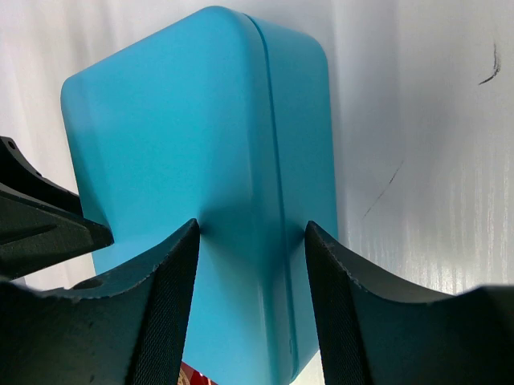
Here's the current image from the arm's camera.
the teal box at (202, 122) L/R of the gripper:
Left
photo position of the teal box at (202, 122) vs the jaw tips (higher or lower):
Higher
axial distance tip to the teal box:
1.1 inches
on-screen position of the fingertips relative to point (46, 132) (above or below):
Below
